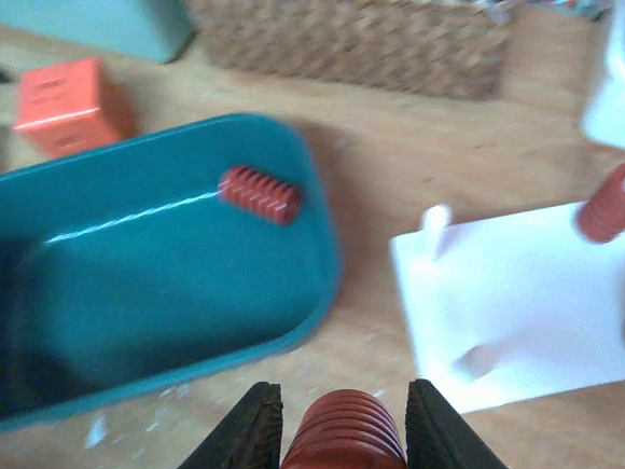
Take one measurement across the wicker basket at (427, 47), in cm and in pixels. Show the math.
Actual size ~ 24.6 cm
Opposite edges: (207, 49), (503, 49)
Size in pixels = 503 - 207 = 296 px
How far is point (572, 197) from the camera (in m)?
0.314
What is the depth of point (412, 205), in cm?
31.9
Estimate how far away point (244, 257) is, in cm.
30.6
